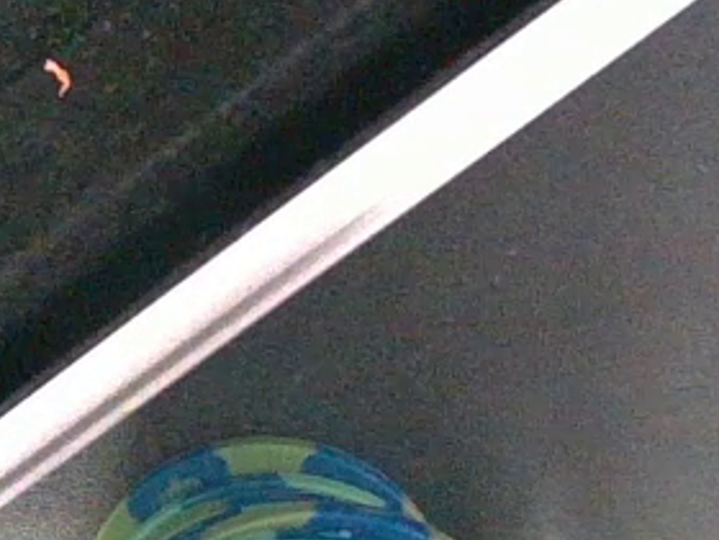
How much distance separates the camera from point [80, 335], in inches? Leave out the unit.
2.6
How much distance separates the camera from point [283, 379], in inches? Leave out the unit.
4.0
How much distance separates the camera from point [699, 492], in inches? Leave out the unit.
4.1
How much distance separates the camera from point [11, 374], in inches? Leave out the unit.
2.6
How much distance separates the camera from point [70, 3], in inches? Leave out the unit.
3.3
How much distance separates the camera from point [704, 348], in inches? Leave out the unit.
4.0
